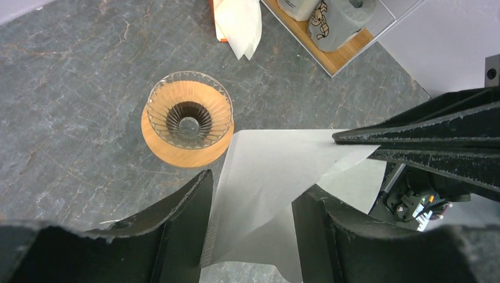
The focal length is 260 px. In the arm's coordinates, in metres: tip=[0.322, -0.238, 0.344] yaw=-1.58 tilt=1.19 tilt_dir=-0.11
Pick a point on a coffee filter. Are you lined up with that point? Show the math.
Coffee filter: at (277, 171)
Where the gripper would land if it went straight down: (251, 173)
Error right in the picture ≈ 0.012 m
Error up in the picture ≈ 0.000 m
Picture right, in the arm's axes = (cos(yaw), sin(yaw)) = (cos(-1.58), sin(-1.58)) = (-0.009, -1.000)
Picture up, in the arm's axes = (-sin(yaw), cos(yaw)) = (1.000, -0.009)
Move = error right × picture right + error up × picture up = 0.012 × (-0.009, -1.000) + 0.000 × (1.000, -0.009) = (0.000, -0.012) m
Goal = tip + move = (0.322, -0.238) + (0.000, -0.012) = (0.322, -0.250) m
Length of the move = √(0.000² + (-0.012)²) = 0.012 m
Lined up (within 0.02 m)? 0.012 < 0.02, so yes
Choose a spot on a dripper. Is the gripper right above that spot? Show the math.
Dripper: at (189, 118)
Where the gripper would land if it went straight down: (251, 173)
Error right in the picture ≈ -0.039 m
Error up in the picture ≈ 0.106 m
Picture right, in the arm's axes = (cos(yaw), sin(yaw)) = (cos(-1.58), sin(-1.58)) = (-0.009, -1.000)
Picture up, in the arm's axes = (-sin(yaw), cos(yaw)) = (1.000, -0.009)
Move = error right × picture right + error up × picture up = -0.039 × (-0.009, -1.000) + 0.106 × (1.000, -0.009) = (0.106, 0.038) m
Goal = tip + move = (0.322, -0.238) + (0.106, 0.038) = (0.428, -0.200) m
Length of the move = √(0.106² + 0.038²) = 0.113 m
Lined up (within 0.02 m)? 0.113 ≥ 0.02, so no
